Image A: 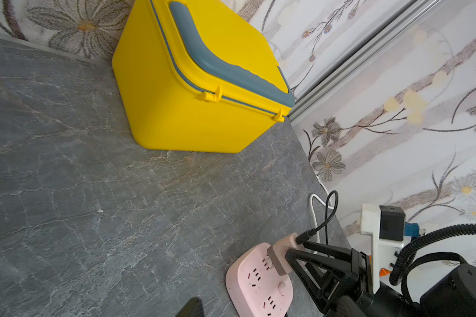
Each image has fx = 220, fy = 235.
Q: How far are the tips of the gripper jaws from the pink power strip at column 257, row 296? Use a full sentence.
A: The separation between the fingertips and the pink power strip at column 257, row 296 measures 229 mm.
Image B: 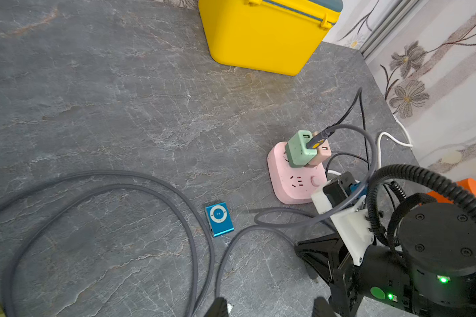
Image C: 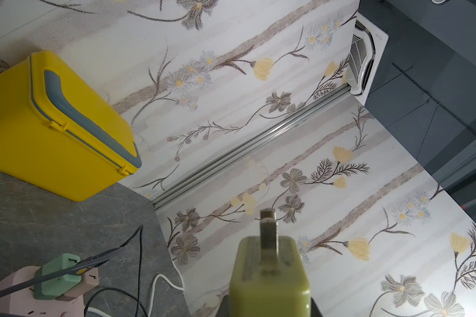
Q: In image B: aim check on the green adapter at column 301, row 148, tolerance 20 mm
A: no
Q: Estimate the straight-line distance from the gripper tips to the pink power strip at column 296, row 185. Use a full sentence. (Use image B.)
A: Measured at the fingertips, my distance to the pink power strip at column 296, row 185 is 273 mm.
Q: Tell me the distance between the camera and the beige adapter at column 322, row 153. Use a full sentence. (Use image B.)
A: In camera coordinates, the beige adapter at column 322, row 153 has a depth of 349 mm.
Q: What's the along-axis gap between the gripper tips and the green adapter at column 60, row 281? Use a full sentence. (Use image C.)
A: The approach-axis offset between the TCP and the green adapter at column 60, row 281 is 144 mm.
